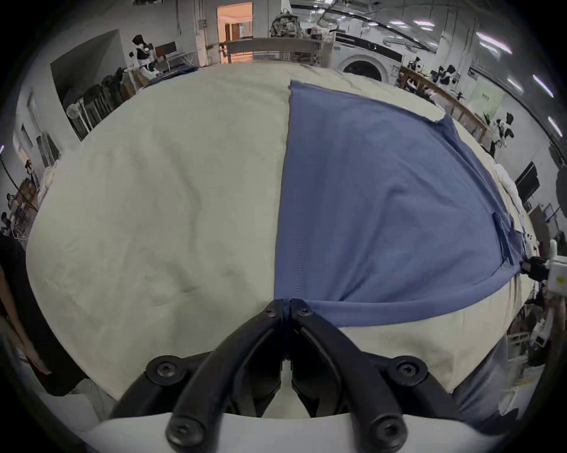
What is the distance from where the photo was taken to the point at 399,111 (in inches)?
11.79

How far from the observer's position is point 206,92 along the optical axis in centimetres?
27.7

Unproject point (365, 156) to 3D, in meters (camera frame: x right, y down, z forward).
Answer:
(0.118, -0.102, 0.213)

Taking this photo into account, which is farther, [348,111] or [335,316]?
[348,111]

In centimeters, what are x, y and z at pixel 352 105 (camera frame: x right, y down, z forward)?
(14.4, -25.5, 27.5)

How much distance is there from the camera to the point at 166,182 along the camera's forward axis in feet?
0.519

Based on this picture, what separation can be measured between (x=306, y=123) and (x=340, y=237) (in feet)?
0.585

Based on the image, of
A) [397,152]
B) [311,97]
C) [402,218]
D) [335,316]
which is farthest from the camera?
[311,97]

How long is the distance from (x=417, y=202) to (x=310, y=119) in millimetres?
210

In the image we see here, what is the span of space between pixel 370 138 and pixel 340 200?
0.144 meters

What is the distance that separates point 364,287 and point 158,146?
1.068ft

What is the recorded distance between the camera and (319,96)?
0.903ft

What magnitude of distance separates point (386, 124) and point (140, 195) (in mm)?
427

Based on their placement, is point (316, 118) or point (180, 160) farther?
point (316, 118)

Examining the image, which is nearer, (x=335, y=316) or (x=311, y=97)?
(x=335, y=316)

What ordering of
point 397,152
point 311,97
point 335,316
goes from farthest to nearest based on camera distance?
point 311,97 > point 397,152 > point 335,316

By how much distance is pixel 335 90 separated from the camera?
0.324 m

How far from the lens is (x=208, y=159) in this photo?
174 millimetres

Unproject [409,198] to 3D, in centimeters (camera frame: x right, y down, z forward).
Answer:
(18.6, -4.2, 20.2)

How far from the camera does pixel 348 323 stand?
14.6 centimetres

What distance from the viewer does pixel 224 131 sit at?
0.647 feet

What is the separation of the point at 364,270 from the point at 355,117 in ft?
0.883

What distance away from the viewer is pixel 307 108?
0.798 ft
